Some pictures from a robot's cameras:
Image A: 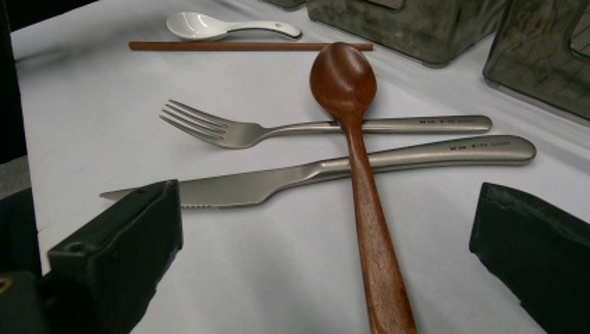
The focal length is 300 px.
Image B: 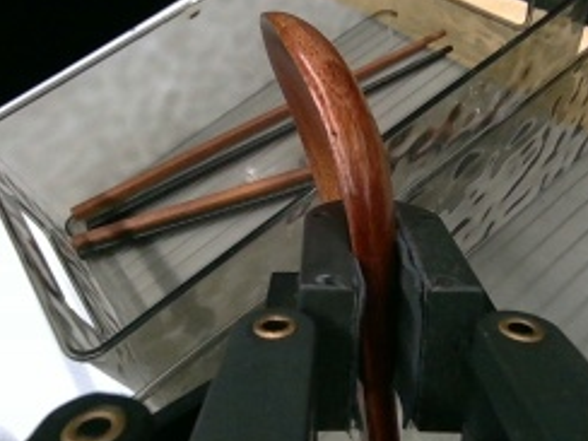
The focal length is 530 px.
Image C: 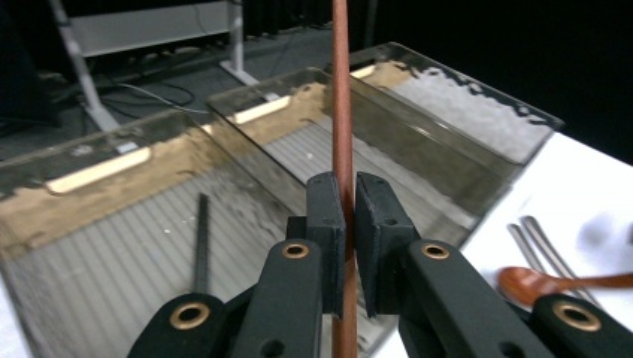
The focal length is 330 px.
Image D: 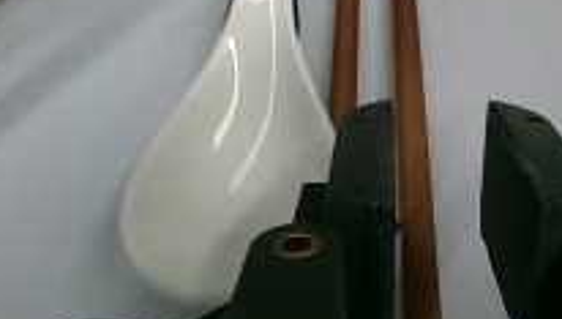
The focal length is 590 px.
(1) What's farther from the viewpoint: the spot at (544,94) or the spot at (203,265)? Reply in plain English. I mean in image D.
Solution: Seen from the camera, of the spot at (544,94) and the spot at (203,265) the further one is the spot at (544,94).
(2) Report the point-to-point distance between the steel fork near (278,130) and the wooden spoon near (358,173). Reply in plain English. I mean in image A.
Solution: The actual distance between the steel fork near (278,130) and the wooden spoon near (358,173) is close to 6.1 cm.
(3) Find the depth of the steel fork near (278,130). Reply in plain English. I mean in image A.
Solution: The steel fork near (278,130) appears at a camera distance of 18.7 cm.
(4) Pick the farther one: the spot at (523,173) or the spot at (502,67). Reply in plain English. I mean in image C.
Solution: Of the pair the spot at (523,173) and the spot at (502,67), the one farther out is the spot at (502,67).
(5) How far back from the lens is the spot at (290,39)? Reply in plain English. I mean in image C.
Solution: The camera depth at the spot at (290,39) is 230.3 cm.
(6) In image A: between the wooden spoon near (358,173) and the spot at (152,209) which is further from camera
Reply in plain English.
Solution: Between the spot at (152,209) and the wooden spoon near (358,173), the one that lies farther from the camera is the wooden spoon near (358,173).
